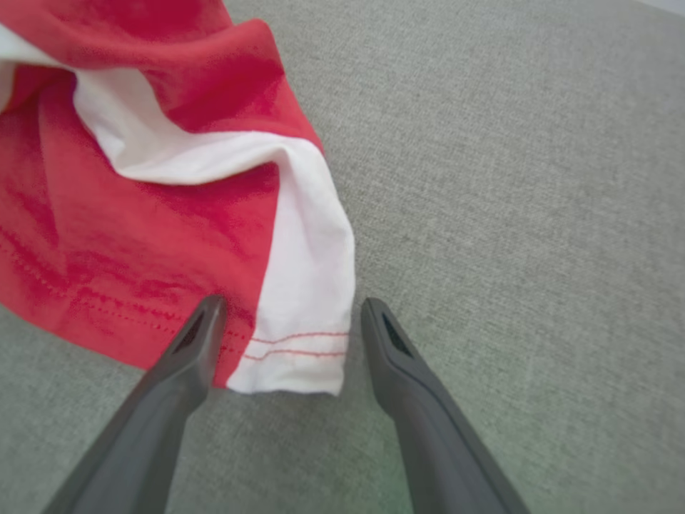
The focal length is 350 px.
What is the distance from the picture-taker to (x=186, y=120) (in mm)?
116

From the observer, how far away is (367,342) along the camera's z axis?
10.0 centimetres

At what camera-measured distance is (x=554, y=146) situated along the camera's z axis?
14.5cm

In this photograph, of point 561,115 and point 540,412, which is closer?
point 540,412

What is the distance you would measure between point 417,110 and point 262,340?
0.108 metres

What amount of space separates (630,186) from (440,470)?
12.9 cm

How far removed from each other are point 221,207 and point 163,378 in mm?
61

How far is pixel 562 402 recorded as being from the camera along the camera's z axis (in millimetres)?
98

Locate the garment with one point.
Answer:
[126, 213]

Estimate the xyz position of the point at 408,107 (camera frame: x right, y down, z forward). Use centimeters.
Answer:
(2.5, -5.9, 14.7)

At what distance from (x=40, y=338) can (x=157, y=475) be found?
0.269ft

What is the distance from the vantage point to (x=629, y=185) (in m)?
0.137

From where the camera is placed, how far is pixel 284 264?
108 millimetres

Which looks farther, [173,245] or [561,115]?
[561,115]

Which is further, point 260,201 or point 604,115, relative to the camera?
point 604,115

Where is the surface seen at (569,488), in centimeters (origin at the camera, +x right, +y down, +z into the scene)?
(5.6, 5.7, 8.7)

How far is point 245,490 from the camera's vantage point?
0.287ft

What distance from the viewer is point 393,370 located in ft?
0.276
